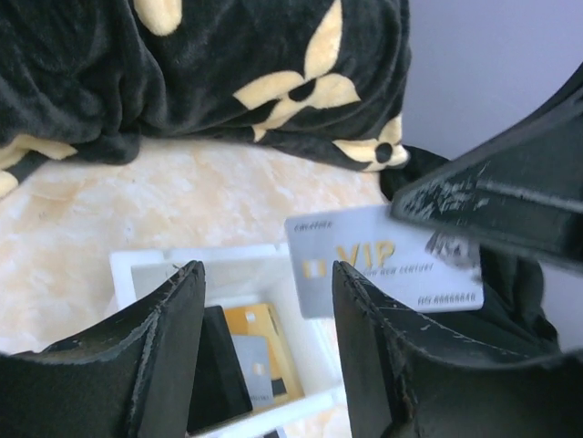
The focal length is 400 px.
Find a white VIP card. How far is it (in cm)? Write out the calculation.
Position in the image: (421, 265)
Edge pixels: (292, 264), (478, 255)
Apparent size = sqrt((478 - 292)^2 + (264 - 255)^2) = 186 px
True size ≈ 8.5 cm
Depth = focal length * true size / apparent size = 400 * 8.5 / 186 = 18.3 cm
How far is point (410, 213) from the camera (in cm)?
17.4
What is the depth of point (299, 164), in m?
0.522
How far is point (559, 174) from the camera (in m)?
0.151
